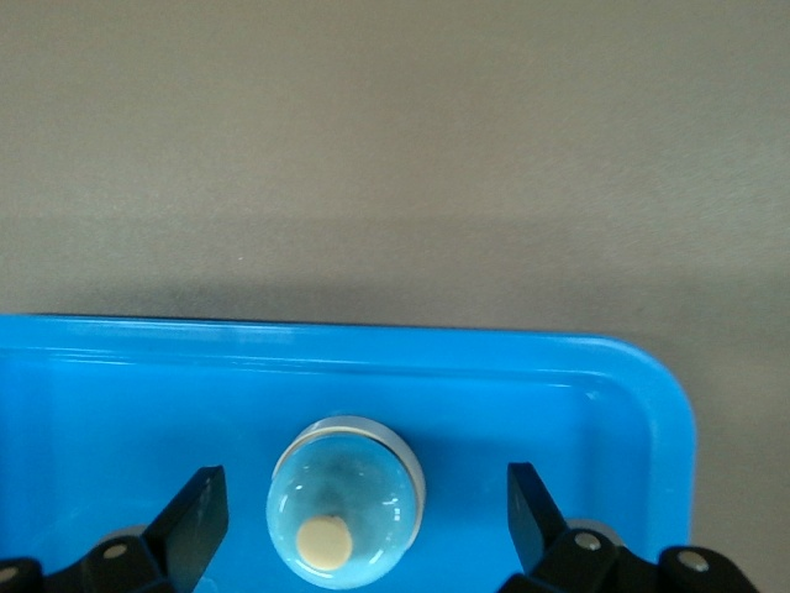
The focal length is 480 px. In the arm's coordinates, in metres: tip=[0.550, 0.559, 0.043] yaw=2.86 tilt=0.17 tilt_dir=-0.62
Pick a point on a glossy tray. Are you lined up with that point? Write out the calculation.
Glossy tray: pixel (116, 407)
Going straight down, the gripper lands at: (377, 452)
Gap right in the picture ≈ -0.127 m
Gap up in the picture ≈ 0.007 m
Picture right, in the arm's axes = (cos(yaw), sin(yaw)) = (cos(2.86), sin(2.86)) = (-0.961, 0.278)
Picture up, in the arm's axes = (-sin(yaw), cos(yaw)) = (-0.278, -0.961)
Move = gap right · picture right + gap up · picture up = -0.127 · (-0.961, 0.278) + 0.007 · (-0.278, -0.961) = (0.120, -0.042) m
Goal = tip + move = (0.550, 0.559) + (0.120, -0.042) = (0.670, 0.517) m
Length of the move = √(0.120² + (-0.042)²) = 0.127 m
Lined up (within 0.02 m)? 0.127 ≥ 0.02, so no
